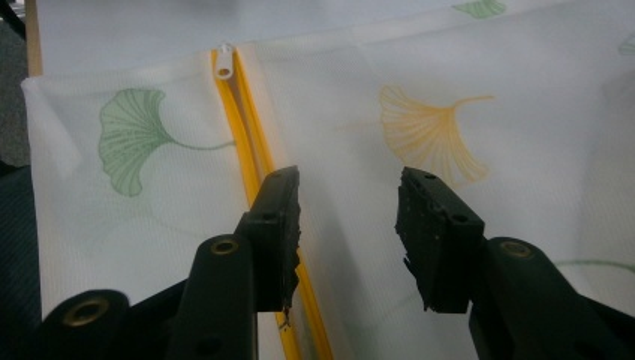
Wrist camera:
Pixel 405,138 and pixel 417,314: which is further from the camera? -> pixel 405,138
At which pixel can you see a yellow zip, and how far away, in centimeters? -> 247,141, 15 cm
